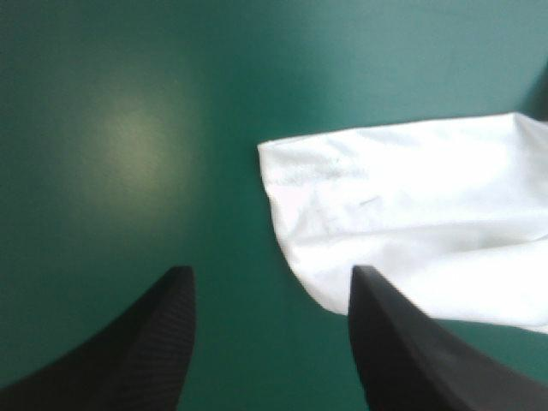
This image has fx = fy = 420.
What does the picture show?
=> A piece of white fabric lies on a dark green surface, with two dark gripper fingers at the bottom edge.
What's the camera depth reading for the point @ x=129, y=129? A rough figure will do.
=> 20 centimetres.
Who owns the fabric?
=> I can't tell from the photo who owns it.
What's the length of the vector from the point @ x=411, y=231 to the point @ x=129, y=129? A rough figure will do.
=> 14 centimetres.
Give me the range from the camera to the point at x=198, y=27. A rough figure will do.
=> 19 centimetres.
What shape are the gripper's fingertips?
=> They are blunt and tapered, narrowing toward the tips.
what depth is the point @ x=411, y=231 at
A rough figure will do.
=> 20 centimetres.
